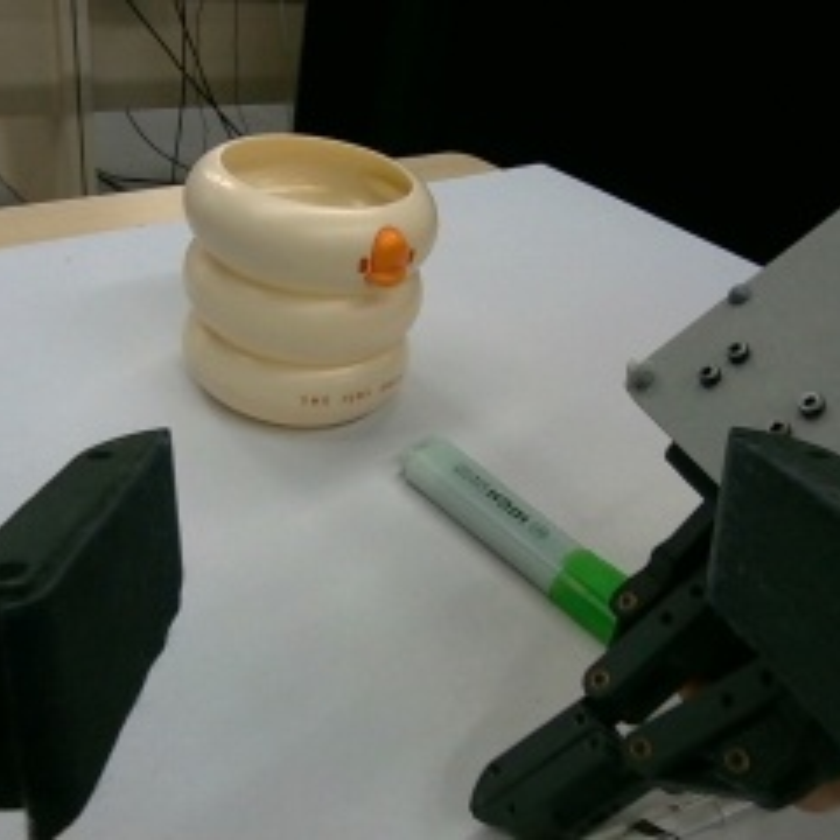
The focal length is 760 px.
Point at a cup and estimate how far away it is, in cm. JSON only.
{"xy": [306, 278], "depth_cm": 27.9}
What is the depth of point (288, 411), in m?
0.31
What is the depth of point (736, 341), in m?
0.15
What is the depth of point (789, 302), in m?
0.15
